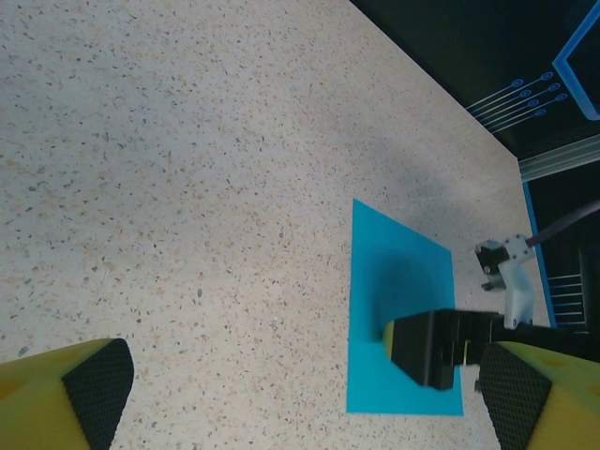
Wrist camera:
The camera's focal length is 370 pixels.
* **the sharply focused blue paper at (400, 278) lateral position vs fingertips:** 0.103 m right
* **TCP advance needed to reach the sharply focused blue paper at (400, 278):** 0.259 m
